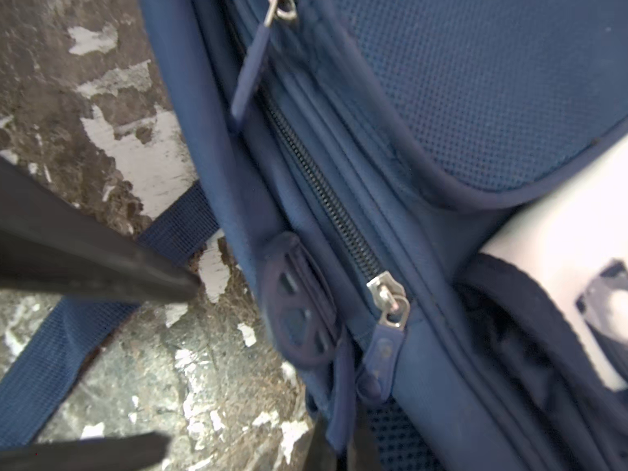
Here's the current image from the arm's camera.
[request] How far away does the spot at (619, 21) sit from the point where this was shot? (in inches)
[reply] About 3.3 in.
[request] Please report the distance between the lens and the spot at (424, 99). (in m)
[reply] About 0.073 m.
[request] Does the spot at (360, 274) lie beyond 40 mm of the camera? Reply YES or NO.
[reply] YES.
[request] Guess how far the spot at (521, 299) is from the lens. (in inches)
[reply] About 2.7 in.
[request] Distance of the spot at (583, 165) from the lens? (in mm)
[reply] About 73 mm.
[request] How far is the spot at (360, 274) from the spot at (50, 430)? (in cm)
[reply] About 15.3 cm.
